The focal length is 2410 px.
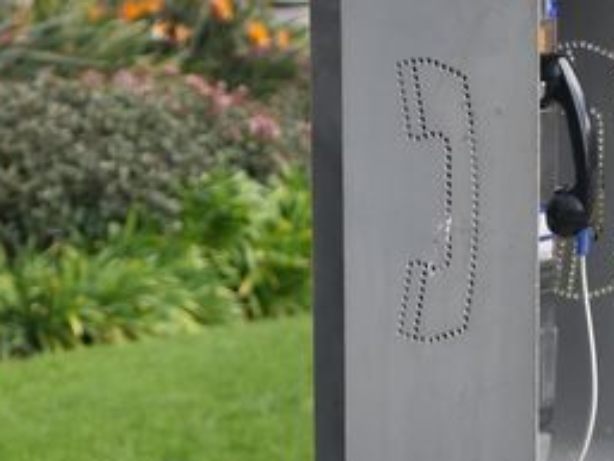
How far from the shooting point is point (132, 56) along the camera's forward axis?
1379cm

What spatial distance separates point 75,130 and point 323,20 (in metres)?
7.49

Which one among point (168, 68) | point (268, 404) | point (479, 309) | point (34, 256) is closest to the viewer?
point (479, 309)

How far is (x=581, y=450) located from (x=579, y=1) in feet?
2.70

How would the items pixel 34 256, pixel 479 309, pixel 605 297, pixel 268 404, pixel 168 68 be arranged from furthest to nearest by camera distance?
1. pixel 168 68
2. pixel 34 256
3. pixel 268 404
4. pixel 605 297
5. pixel 479 309

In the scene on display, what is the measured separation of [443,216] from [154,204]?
7.61 metres

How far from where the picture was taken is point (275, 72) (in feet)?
49.7

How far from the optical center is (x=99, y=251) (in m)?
11.1

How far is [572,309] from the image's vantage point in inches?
177

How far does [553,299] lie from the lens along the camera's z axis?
440 centimetres

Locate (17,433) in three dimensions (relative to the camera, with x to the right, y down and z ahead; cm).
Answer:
(-96, 67, 795)

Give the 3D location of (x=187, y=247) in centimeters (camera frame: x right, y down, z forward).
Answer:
(-56, 8, 1126)

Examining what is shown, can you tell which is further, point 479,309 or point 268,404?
point 268,404

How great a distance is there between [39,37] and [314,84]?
9.47 meters

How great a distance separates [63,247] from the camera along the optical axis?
10.9 metres

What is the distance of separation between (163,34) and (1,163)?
3617mm

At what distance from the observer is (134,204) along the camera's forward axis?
11.3 meters

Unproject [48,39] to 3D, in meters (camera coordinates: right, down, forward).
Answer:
(-1.43, -1.06, 13.29)

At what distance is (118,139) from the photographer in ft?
37.2

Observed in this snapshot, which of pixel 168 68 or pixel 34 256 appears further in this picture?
pixel 168 68

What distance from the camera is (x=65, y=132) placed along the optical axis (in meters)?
11.2

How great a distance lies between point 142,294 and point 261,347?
988mm

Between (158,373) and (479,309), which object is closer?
(479,309)
